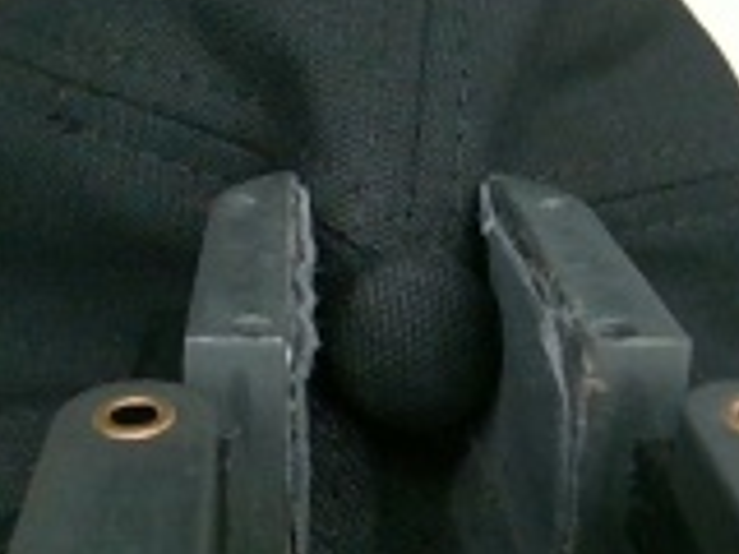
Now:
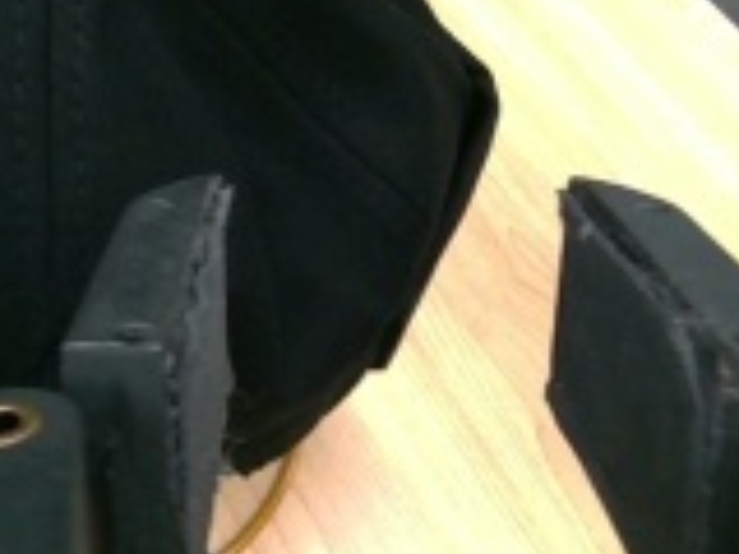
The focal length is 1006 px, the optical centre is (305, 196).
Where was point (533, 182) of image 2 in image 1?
hidden
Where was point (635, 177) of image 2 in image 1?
out of view
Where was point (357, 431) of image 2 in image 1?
out of view
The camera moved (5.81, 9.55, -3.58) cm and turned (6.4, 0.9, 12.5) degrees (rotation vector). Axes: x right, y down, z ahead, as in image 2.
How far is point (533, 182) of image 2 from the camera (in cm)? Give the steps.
Same point in image 1: hidden, so can't triangulate
Estimated depth ≈ 46.1 cm
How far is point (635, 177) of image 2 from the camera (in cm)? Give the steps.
Same point in image 1: out of view, so can't triangulate
Estimated depth ≈ 47.0 cm
